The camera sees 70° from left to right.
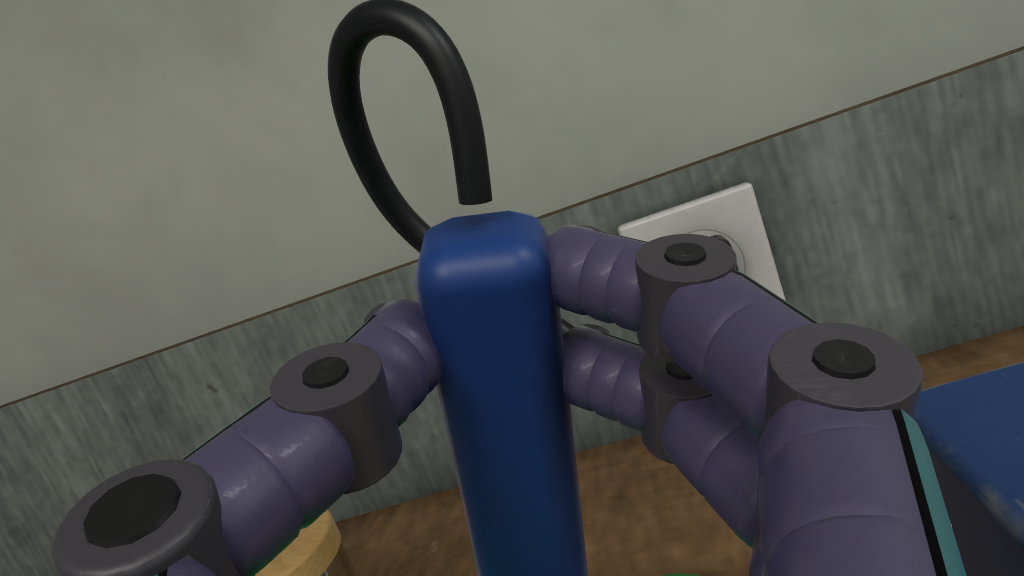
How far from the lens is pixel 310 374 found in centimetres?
7.8

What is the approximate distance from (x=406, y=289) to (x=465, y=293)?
0.405m

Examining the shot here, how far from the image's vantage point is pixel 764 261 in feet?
1.460

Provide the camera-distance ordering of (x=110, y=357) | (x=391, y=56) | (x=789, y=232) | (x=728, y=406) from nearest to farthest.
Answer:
(x=728, y=406)
(x=789, y=232)
(x=391, y=56)
(x=110, y=357)

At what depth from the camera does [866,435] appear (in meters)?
0.052

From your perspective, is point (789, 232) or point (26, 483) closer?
point (789, 232)

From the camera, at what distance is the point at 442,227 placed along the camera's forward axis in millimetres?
89

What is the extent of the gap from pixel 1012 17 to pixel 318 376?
1.766ft

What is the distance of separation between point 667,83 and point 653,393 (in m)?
0.441

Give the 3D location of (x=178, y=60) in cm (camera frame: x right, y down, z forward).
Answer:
(-23.6, -16.1, 51.6)

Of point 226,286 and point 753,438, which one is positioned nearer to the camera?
point 753,438

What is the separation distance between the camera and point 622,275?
0.262ft

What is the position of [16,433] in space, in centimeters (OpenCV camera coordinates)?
(-36.9, 10.8, 54.3)

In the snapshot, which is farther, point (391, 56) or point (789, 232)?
point (391, 56)

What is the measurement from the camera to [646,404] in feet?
0.283

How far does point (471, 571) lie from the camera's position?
0.414m

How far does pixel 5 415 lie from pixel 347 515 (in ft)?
0.869

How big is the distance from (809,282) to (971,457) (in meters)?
0.247

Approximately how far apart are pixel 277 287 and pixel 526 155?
21.5 cm

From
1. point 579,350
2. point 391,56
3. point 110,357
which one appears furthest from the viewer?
point 110,357

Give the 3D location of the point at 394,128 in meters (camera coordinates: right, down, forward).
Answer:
(-0.083, -0.113, 0.515)

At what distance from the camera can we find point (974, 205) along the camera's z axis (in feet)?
1.423

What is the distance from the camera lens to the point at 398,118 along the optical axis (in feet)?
1.681
